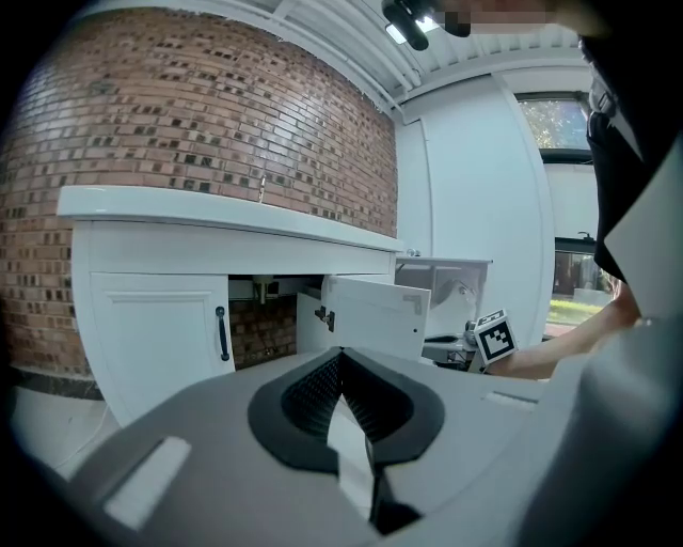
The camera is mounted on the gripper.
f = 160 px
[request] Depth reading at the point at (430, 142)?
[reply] 130.3 cm.
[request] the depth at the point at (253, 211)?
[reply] 27.3 cm.
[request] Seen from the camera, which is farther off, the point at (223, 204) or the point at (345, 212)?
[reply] The point at (345, 212).
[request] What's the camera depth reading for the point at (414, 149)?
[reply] 144.7 cm.
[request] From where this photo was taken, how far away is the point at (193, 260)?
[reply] 24.1 cm.
